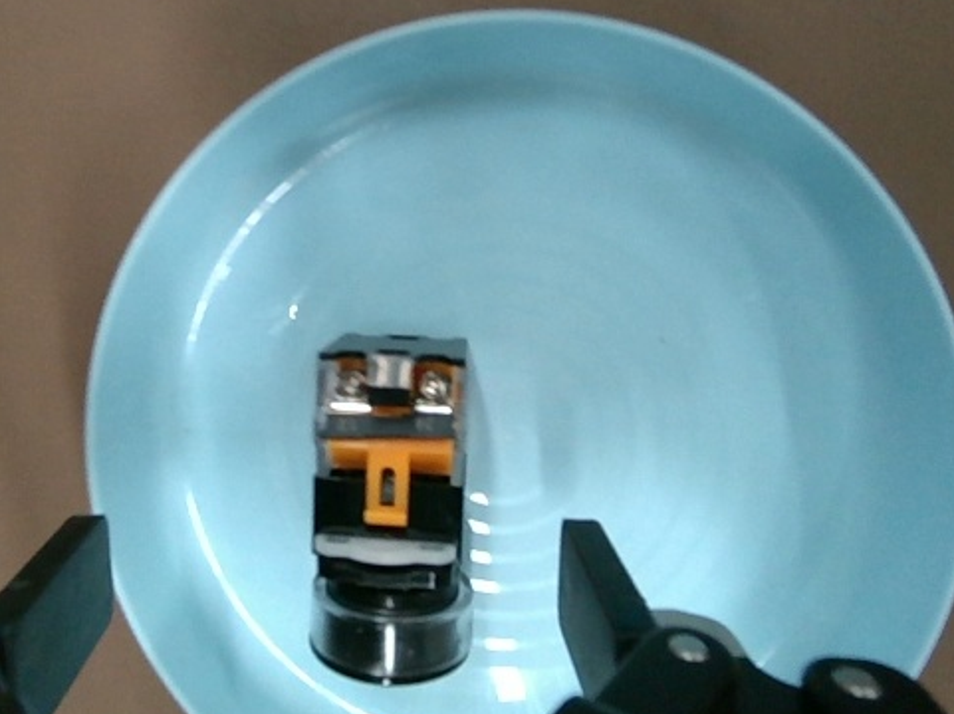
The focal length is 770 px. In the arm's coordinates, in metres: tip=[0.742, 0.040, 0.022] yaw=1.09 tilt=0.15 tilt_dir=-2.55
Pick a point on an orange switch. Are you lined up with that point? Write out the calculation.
Orange switch: at (389, 504)
Spot straight below the gripper: (336, 562)
Error right in the picture ~ 0.013 m
Error up in the picture ~ 0.016 m
Picture right, in the arm's axes = (cos(yaw), sin(yaw)) = (cos(1.09), sin(1.09)) = (0.462, 0.887)
Picture up, in the arm's axes = (-sin(yaw), cos(yaw)) = (-0.887, 0.462)
Move = error right * picture right + error up * picture up = 0.013 * (0.462, 0.887) + 0.016 * (-0.887, 0.462) = (-0.008, 0.019) m
Target = tip + move = (0.742, 0.040) + (-0.008, 0.019) = (0.734, 0.059) m
Distance to move = sqrt((-0.008)**2 + 0.019**2) = 0.021 m
Lined up (within 0.02 m)? 0.021 >= 0.02, so no
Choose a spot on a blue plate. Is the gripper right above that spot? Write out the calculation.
Blue plate: at (699, 282)
Spot straight below the gripper: (336, 562)
Error right in the picture ~ 0.080 m
Error up in the picture ~ 0.058 m
Picture right, in the arm's axes = (cos(yaw), sin(yaw)) = (cos(1.09), sin(1.09)) = (0.462, 0.887)
Picture up, in the arm's axes = (-sin(yaw), cos(yaw)) = (-0.887, 0.462)
Move = error right * picture right + error up * picture up = 0.080 * (0.462, 0.887) + 0.058 * (-0.887, 0.462) = (-0.014, 0.098) m
Target = tip + move = (0.742, 0.040) + (-0.014, 0.098) = (0.728, 0.138) m
Distance to move = sqrt((-0.014)**2 + 0.098**2) = 0.099 m
Lined up (within 0.02 m)? 0.099 >= 0.02, so no
